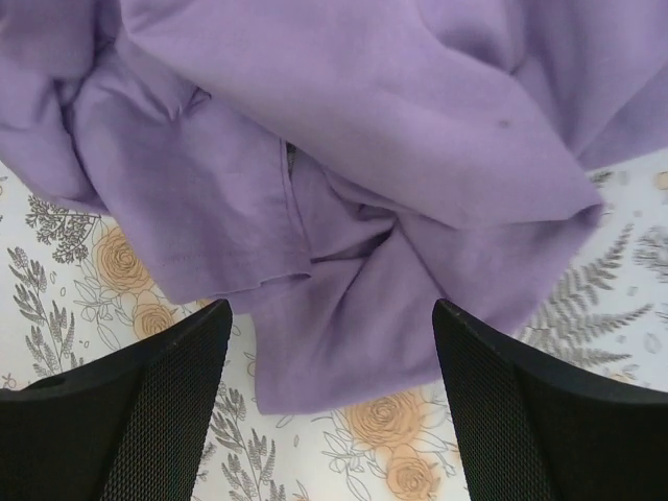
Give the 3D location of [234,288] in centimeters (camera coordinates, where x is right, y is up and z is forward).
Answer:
(-4.9, -1.6, 20.0)

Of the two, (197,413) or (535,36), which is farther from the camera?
(535,36)

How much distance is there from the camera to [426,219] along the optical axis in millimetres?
180

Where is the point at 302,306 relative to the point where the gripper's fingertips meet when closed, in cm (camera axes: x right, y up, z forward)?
(-1.6, -0.8, 6.7)

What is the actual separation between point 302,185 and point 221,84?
0.066 m

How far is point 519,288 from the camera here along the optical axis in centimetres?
17.8

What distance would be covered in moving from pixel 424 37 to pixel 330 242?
0.329 feet

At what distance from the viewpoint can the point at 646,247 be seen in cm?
20.6

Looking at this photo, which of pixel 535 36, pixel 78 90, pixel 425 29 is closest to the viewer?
pixel 425 29

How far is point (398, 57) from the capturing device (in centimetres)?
13.7

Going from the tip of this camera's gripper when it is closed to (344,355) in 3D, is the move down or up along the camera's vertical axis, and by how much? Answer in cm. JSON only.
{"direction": "down", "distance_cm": 3.3}

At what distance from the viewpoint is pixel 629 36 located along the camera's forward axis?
152 millimetres

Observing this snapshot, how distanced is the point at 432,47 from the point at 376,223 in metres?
0.081

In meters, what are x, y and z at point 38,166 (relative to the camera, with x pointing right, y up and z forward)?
(-0.135, 0.040, 0.184)

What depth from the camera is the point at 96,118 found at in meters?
0.188

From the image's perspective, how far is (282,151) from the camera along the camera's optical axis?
196 mm

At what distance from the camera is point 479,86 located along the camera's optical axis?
14.4 centimetres

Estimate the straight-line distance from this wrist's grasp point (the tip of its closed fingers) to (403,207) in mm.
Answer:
58

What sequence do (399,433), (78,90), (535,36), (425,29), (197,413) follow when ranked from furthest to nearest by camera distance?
(399,433), (78,90), (535,36), (425,29), (197,413)

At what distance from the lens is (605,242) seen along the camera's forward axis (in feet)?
0.680

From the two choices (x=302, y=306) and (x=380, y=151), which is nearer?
(x=380, y=151)

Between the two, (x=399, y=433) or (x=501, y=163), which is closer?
(x=501, y=163)

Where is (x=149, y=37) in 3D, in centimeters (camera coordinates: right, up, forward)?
(-6.4, 7.5, 14.0)

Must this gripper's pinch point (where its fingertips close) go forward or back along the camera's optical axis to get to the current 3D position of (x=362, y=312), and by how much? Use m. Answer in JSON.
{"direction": "forward", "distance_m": 0.058}

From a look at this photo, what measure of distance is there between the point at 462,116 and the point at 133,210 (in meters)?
0.146

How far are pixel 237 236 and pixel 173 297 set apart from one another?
44 mm

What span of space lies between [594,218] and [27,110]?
0.801 feet
